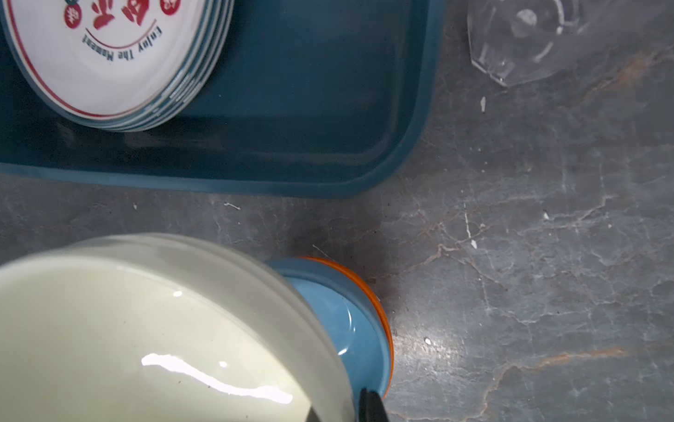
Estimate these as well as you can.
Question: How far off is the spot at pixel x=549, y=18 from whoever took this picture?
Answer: 0.198m

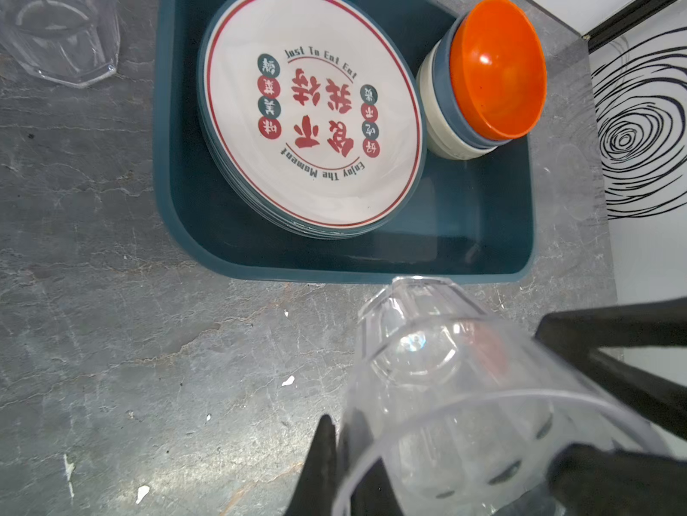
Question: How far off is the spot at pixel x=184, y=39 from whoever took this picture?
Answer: 0.197m

